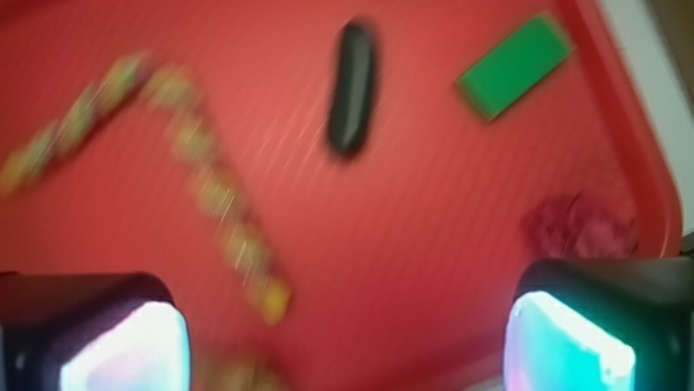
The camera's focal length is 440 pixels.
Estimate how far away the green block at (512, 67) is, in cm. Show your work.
Real size ≈ 6.8 cm
Edge pixels: (469, 103), (561, 29)
Size in the image = √((561 − 469)² + (103 − 29)²) = 118 px
Distance from the camera = focal length × real size / size in the image = 440 × 6.8 / 118 = 25.4 cm
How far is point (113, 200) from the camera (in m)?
0.25
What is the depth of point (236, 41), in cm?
25.7
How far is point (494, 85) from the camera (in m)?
0.24
